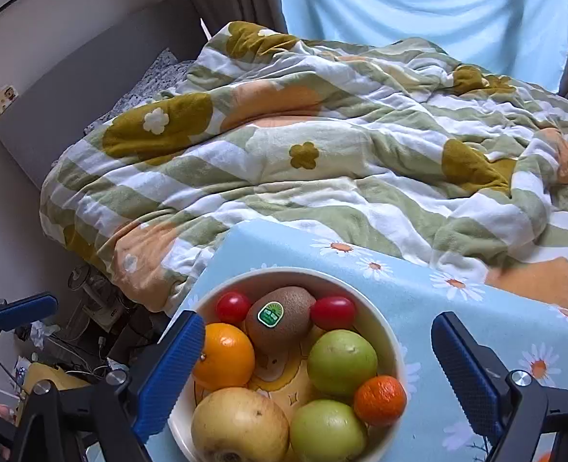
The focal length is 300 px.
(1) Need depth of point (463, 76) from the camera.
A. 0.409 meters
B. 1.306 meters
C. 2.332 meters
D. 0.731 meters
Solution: D. 0.731 meters
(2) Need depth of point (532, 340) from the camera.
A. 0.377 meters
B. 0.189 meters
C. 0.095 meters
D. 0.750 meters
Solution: B. 0.189 meters
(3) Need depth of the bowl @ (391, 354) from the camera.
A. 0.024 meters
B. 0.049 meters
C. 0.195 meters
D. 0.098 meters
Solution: C. 0.195 meters
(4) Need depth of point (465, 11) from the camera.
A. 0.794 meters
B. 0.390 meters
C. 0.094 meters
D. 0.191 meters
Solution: A. 0.794 meters
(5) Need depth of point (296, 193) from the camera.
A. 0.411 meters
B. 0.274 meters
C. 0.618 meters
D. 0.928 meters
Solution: C. 0.618 meters
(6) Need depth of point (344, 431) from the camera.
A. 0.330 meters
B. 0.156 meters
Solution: B. 0.156 meters
